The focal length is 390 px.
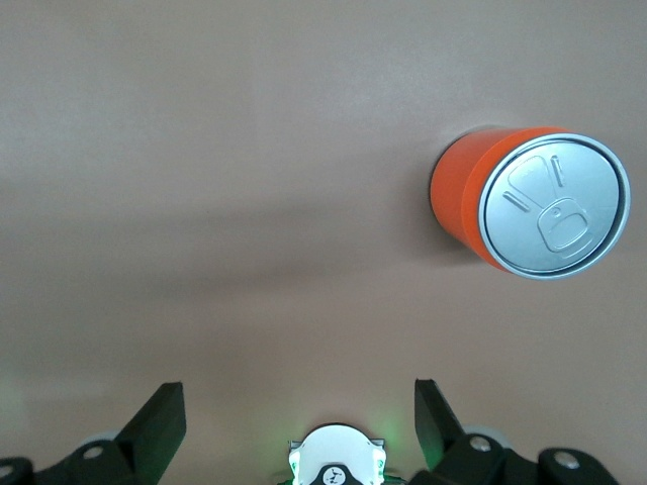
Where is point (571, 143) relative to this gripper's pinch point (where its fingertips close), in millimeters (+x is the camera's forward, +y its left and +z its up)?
(240, -267, 164)

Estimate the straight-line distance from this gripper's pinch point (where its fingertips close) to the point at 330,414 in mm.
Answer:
631

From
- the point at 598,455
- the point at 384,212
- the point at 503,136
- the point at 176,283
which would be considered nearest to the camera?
the point at 503,136

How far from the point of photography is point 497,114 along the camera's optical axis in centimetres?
58.7

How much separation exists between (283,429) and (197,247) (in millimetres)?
389

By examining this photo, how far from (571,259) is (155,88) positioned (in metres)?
0.614

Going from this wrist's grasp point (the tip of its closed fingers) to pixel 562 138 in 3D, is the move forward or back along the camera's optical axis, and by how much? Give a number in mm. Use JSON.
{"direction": "forward", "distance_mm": 239}

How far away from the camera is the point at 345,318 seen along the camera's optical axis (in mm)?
683

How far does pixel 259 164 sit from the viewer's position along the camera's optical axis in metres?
0.617

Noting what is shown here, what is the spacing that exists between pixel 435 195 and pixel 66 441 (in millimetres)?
848

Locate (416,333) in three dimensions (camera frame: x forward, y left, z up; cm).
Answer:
(68.6, -15.8, -15.8)

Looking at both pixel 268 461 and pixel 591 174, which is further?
pixel 268 461

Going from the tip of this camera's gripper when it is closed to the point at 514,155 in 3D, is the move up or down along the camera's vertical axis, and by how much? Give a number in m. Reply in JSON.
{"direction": "up", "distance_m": 0.153}

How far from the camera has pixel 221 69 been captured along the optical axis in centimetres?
58.2

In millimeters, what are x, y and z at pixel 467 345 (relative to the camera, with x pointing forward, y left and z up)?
(688, -250, -178)

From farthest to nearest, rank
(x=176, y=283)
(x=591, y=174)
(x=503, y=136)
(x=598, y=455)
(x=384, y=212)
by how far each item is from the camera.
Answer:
1. (x=598, y=455)
2. (x=176, y=283)
3. (x=384, y=212)
4. (x=503, y=136)
5. (x=591, y=174)

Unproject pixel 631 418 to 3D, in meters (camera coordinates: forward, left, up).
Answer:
(0.714, -0.561, -0.322)

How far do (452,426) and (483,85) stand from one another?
0.580 meters

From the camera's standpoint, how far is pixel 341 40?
1.860 feet

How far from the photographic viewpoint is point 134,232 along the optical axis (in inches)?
25.74

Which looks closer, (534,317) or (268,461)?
(534,317)

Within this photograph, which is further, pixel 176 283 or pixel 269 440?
pixel 269 440

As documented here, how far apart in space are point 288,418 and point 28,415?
511mm

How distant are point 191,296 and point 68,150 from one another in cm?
30.7

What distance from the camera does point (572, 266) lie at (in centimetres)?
44.1

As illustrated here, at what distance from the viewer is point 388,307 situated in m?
0.675

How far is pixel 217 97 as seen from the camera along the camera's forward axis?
593 millimetres
